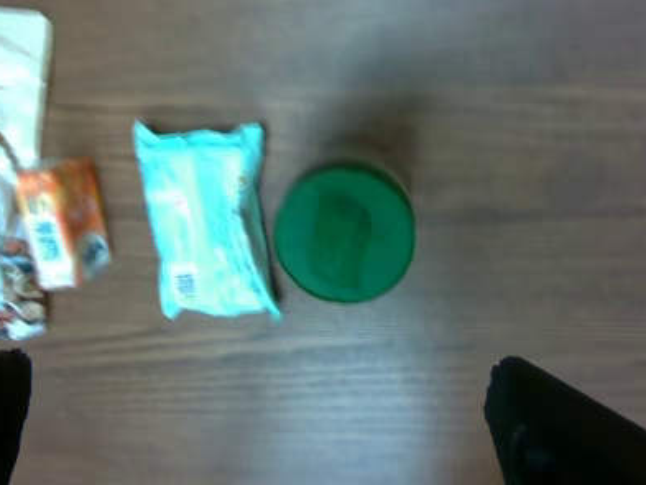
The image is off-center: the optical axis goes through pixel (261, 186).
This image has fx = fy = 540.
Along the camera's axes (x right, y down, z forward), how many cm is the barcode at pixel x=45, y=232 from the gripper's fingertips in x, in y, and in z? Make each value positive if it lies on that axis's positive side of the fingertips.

[-12.8, -0.8, 21.9]

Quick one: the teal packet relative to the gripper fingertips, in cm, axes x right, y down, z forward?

[-3.7, -4.7, 21.6]

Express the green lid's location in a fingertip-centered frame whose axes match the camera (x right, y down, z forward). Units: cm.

[3.7, -1.7, 14.4]

